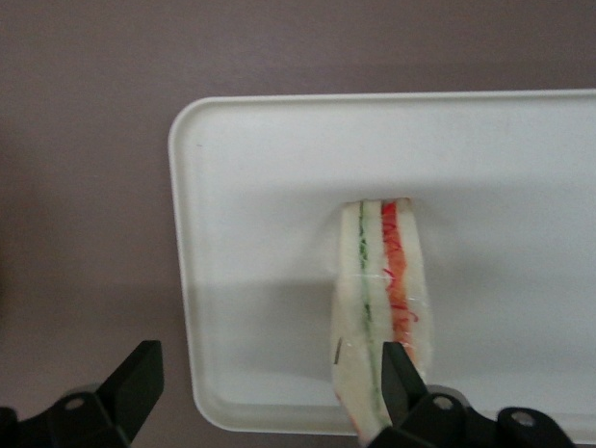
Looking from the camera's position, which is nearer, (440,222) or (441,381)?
(440,222)

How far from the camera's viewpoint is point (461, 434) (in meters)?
0.094

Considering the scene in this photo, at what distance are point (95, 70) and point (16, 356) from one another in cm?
25.3

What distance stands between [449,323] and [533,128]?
0.152m

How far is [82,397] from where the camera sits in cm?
10.7

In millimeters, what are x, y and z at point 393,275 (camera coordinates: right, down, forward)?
(55, 30, 215)

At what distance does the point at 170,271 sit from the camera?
0.295 m

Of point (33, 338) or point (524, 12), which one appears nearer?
point (524, 12)

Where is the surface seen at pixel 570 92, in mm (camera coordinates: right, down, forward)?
(177, -85, 239)

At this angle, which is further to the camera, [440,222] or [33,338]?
[33,338]

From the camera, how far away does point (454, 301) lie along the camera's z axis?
28.1 centimetres

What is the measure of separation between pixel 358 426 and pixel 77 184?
0.851 feet

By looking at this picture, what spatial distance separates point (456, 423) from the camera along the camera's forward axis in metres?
0.095

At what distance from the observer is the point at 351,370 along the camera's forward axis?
0.212m

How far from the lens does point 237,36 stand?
0.252m

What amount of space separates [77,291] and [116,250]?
52 millimetres

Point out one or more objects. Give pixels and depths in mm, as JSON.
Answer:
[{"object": "sandwich", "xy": [382, 308], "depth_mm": 212}]

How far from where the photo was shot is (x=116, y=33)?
258mm
